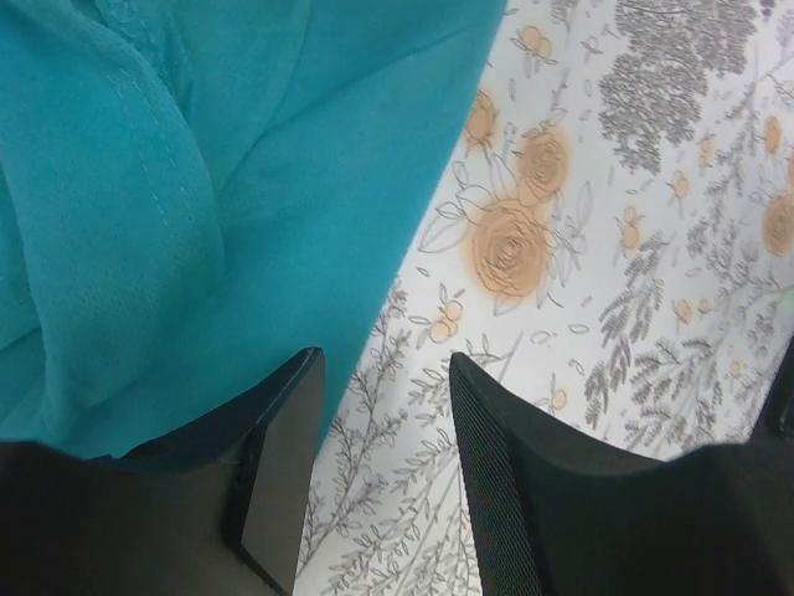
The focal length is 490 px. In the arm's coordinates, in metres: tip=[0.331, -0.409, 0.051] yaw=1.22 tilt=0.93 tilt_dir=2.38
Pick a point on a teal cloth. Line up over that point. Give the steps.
Teal cloth: pixel (221, 168)
Spot straight below the gripper: (351, 350)
Offset right in the image ≈ -0.044 m
Offset up in the image ≈ 0.057 m
Image right, in the arm's axes = (cos(yaw), sin(yaw)) = (cos(1.22), sin(1.22)) = (0.344, 0.939)
Image up, in the arm's axes = (-sin(yaw), cos(yaw)) = (-0.939, 0.344)
Move = offset right × image right + offset up × image up = -0.044 × (0.344, 0.939) + 0.057 × (-0.939, 0.344) = (-0.069, -0.022) m
Goal = tip + move = (0.331, -0.409) + (-0.069, -0.022) = (0.262, -0.431) m
Length of the move = √((-0.069)² + (-0.022)²) = 0.072 m
Lined up before moving (within 0.02 m)? 0.072 ≥ 0.02, so no
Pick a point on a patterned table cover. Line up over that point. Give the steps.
Patterned table cover: pixel (602, 253)
Spot straight below the gripper: (351, 350)
Offset right in the image ≈ 0.133 m
Offset up in the image ≈ 0.037 m
Image right, in the arm's axes = (cos(yaw), sin(yaw)) = (cos(1.22), sin(1.22)) = (0.344, 0.939)
Image up, in the arm's axes = (-sin(yaw), cos(yaw)) = (-0.939, 0.344)
Move = offset right × image right + offset up × image up = 0.133 × (0.344, 0.939) + 0.037 × (-0.939, 0.344) = (0.011, 0.138) m
Goal = tip + move = (0.331, -0.409) + (0.011, 0.138) = (0.342, -0.271) m
Length of the move = √(0.011² + 0.138²) = 0.138 m
Lined up before moving (within 0.02 m)? 0.138 ≥ 0.02, so no
